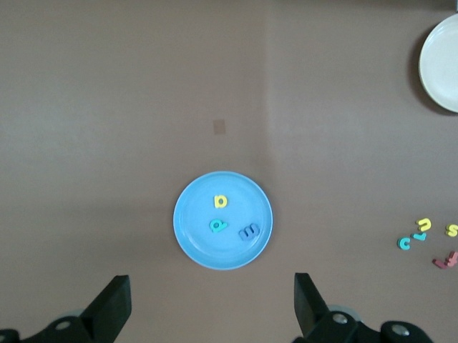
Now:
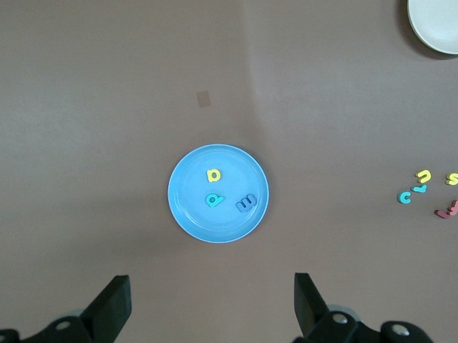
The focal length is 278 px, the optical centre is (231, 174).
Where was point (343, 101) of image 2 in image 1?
[352, 144]
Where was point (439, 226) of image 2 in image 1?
[436, 276]
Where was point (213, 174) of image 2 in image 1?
[220, 200]
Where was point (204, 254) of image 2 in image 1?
[201, 279]
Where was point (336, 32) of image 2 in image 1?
[351, 79]
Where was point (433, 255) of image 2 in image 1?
[429, 304]
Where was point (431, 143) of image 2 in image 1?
[433, 193]
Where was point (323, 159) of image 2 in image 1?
[328, 197]
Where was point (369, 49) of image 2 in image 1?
[381, 98]
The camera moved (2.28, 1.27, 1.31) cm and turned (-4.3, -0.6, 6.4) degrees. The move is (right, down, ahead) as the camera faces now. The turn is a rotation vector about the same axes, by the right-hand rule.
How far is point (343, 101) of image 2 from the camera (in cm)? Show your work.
Same point in image 1: (352, 144)
Lens distortion: small
Corrected for the turn = (352, 144) rotated by (4.3, 0.6, -6.4) degrees = (352, 109)
Parallax in x = 352 - 343 = 9 px, too small to triangulate
Depth: about 54.8 cm
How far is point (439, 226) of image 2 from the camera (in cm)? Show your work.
Same point in image 1: (436, 276)
Lens distortion: small
Corrected for the turn = (436, 276) rotated by (4.3, 0.6, -6.4) degrees = (445, 231)
Parallax in x = 445 - 439 = 6 px, too small to triangulate
Depth: about 58.1 cm
